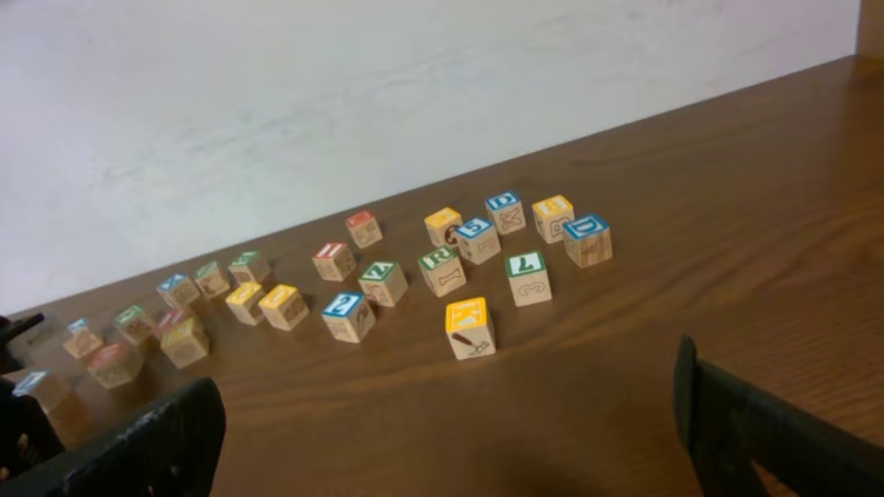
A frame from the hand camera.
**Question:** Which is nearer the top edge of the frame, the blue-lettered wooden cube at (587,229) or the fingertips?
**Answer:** the blue-lettered wooden cube at (587,229)

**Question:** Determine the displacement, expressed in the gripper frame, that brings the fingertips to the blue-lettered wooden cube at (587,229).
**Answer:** right: 12.2 centimetres; down: 7.0 centimetres; forward: 27.3 centimetres

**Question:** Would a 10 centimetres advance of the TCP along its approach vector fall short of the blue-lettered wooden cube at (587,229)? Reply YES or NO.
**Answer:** YES

